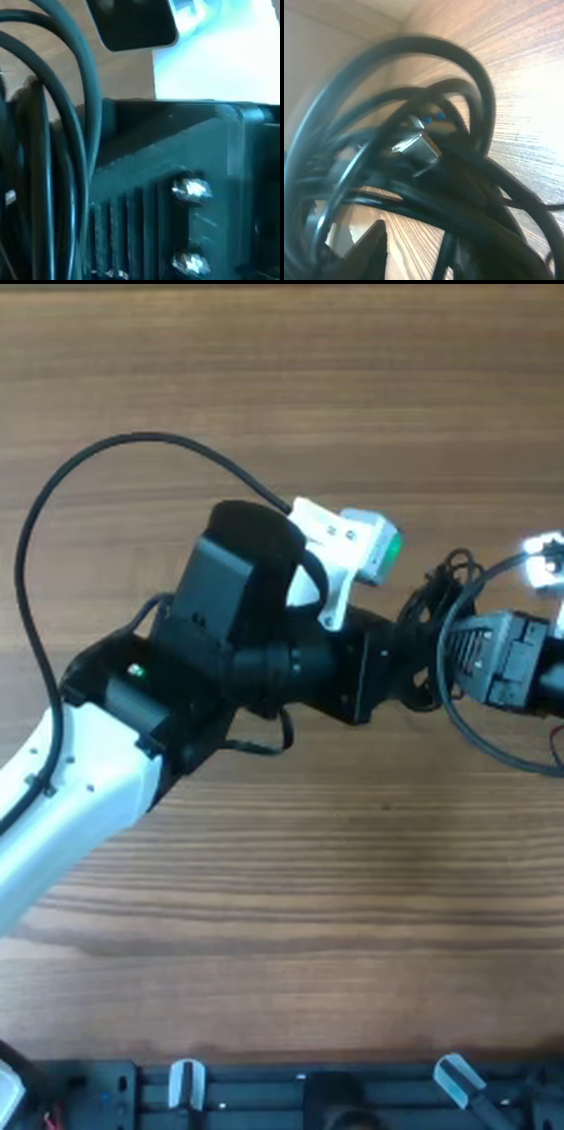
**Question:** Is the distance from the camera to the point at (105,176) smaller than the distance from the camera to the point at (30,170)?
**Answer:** Nope.

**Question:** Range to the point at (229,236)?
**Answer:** Roughly 4.4 in.

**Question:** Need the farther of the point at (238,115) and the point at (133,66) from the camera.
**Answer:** That would be the point at (133,66).

